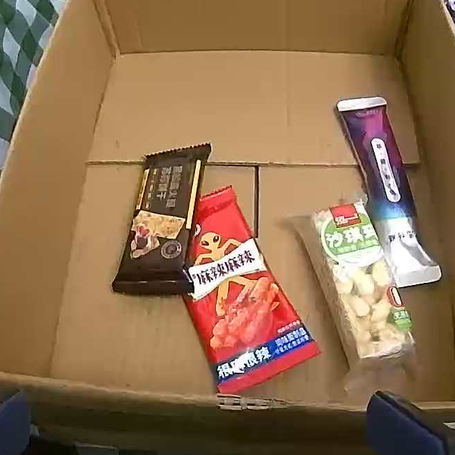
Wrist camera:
- Suppose a detector swapped the horizontal pixel positions of the dark brown cracker packet at (155, 251) and the red packet at (252, 336), with x growing rightward. Would the x-value it gives the red packet at (252, 336) be too large or too small?
- too small
- In the camera image, the red packet at (252, 336) is absent from which side of the dark brown cracker packet at (155, 251): left or right?
- left
